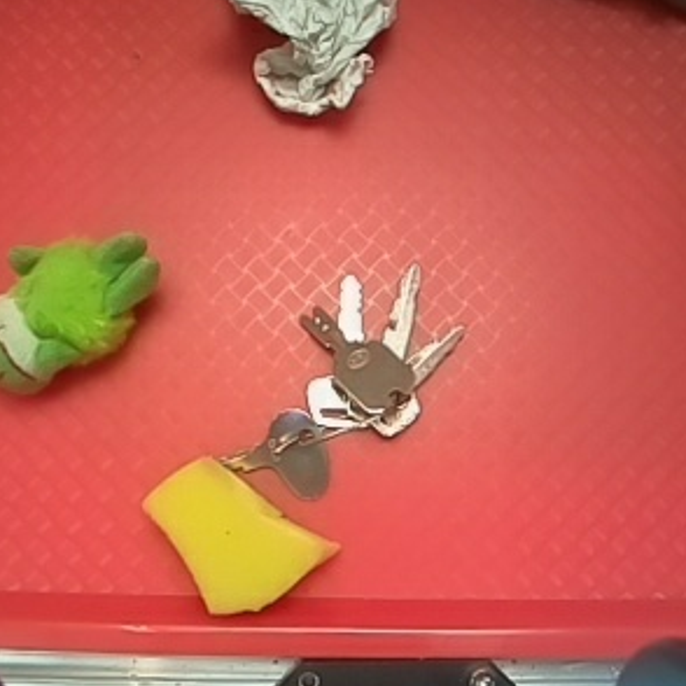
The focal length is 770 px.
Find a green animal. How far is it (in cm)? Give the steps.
Pixel: (64, 318)
Endpoints: (30, 248), (89, 362)
Span in the image = sqrt((89 - 30)**2 + (362 - 248)**2) = 128 px
Physical span ~ 4.5 cm
Distance from the camera = focal length * physical span / span in the image = 770 * 4.5 / 128 = 27.1 cm
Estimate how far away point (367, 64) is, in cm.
27.7
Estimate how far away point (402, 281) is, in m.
0.288
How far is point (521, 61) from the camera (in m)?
0.294
